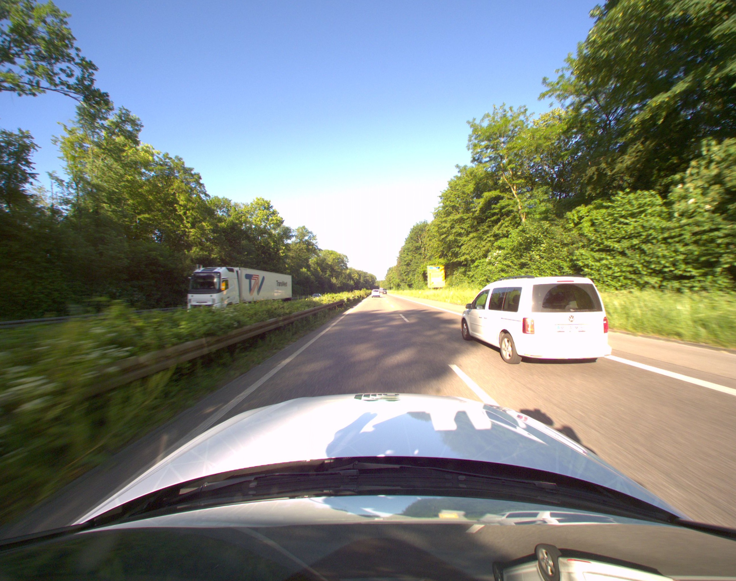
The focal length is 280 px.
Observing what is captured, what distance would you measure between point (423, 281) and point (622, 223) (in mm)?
53795

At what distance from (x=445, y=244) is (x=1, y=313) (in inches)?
1611

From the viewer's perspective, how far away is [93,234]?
25306 mm

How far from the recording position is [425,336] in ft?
29.4

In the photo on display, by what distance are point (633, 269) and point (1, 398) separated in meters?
18.1

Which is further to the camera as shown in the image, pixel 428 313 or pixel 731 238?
pixel 428 313

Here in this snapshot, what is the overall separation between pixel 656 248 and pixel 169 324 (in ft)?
54.7

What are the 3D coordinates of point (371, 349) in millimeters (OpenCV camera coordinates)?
(-52, 1591, 7271)

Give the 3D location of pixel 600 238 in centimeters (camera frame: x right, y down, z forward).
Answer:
(1202, -262, 1458)

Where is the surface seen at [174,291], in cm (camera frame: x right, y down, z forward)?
(-1907, 26, 2646)

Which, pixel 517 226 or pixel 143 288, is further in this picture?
pixel 517 226

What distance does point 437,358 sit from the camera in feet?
20.4

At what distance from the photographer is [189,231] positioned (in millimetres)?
35356

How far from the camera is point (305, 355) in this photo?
21.7 ft

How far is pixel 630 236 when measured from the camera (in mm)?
13064

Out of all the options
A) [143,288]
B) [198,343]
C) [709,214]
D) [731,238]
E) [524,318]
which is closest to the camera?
[198,343]

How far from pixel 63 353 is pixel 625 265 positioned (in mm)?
18164

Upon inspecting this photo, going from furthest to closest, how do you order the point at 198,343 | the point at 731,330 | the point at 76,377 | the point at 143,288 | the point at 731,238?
the point at 143,288
the point at 731,238
the point at 731,330
the point at 198,343
the point at 76,377

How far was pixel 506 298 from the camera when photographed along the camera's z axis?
592 cm

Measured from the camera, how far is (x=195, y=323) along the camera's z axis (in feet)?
16.0

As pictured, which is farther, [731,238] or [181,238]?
[181,238]

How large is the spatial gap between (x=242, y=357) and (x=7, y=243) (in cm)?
2017

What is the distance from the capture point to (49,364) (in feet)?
8.03
